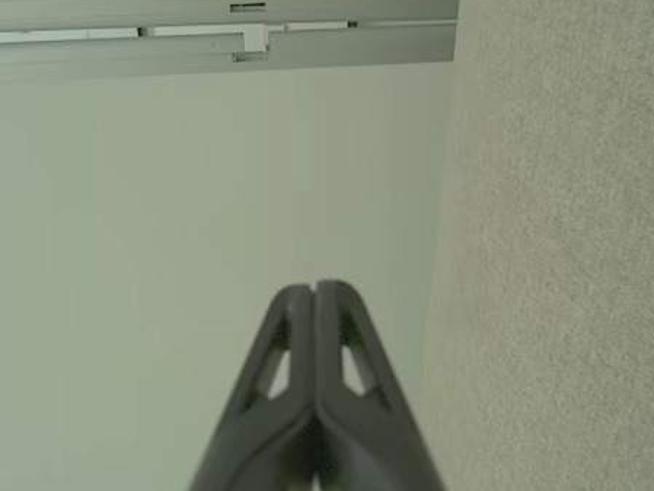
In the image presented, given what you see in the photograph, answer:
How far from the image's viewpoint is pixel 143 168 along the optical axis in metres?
0.707

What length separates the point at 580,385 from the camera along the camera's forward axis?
0.288 meters

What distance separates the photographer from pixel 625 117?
24.9 centimetres

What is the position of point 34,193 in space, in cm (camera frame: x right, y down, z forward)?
(-29.3, -5.2, 70.2)

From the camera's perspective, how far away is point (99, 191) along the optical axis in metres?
0.712

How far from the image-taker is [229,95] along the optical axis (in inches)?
26.97

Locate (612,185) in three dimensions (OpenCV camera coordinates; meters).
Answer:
(0.101, -0.021, 0.260)

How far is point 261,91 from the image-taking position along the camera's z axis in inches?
27.12

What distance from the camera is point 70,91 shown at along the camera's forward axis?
2.169 feet

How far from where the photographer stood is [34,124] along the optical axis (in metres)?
0.668

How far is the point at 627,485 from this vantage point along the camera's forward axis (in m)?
0.257

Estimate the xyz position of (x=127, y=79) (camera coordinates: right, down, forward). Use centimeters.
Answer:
(-18.8, -15.6, 66.5)
